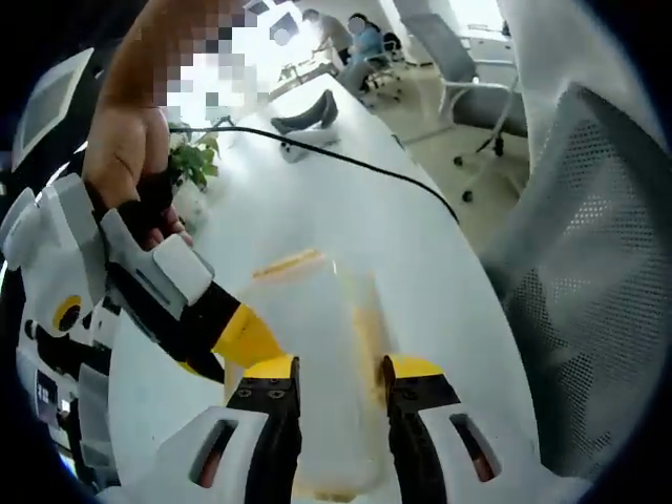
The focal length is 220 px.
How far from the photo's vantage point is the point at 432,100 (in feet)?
6.181

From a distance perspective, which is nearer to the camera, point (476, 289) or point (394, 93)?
point (476, 289)

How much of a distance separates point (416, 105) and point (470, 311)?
2499 mm

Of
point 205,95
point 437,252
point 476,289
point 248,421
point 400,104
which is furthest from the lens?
point 400,104

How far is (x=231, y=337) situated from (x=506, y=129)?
1.119 meters

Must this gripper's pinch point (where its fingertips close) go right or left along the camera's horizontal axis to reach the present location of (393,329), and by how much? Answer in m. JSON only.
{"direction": "right", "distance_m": 0.047}

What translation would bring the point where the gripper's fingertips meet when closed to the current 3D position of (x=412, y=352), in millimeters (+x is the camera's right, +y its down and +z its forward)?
(61, 32, 42)

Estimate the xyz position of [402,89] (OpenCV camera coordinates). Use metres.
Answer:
(0.812, -2.179, 2.321)

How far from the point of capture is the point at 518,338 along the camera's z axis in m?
0.149

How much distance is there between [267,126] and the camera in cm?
79.6

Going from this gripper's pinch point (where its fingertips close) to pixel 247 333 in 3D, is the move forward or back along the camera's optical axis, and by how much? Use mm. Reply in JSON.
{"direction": "back", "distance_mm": 21}

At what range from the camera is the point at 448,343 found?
157 millimetres

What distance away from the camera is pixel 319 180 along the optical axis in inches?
14.23

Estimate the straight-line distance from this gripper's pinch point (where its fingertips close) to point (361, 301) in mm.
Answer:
89

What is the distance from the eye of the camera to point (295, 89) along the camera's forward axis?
3.933ft

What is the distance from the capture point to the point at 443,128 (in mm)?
1517

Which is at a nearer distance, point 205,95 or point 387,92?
point 205,95

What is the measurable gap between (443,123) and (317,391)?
2.073m

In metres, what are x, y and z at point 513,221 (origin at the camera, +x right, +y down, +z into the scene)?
(0.145, -0.027, 0.145)

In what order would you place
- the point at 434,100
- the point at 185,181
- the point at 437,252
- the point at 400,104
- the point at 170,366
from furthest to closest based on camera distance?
the point at 400,104, the point at 434,100, the point at 185,181, the point at 170,366, the point at 437,252

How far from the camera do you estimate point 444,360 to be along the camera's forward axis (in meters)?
0.151

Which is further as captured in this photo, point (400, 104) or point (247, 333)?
point (400, 104)

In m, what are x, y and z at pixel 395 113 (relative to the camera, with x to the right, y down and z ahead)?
(0.555, -1.445, 1.953)

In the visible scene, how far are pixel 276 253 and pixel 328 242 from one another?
0.080 meters

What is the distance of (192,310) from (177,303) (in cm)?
1.0

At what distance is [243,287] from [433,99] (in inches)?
104.02

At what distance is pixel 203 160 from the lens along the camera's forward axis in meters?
0.492
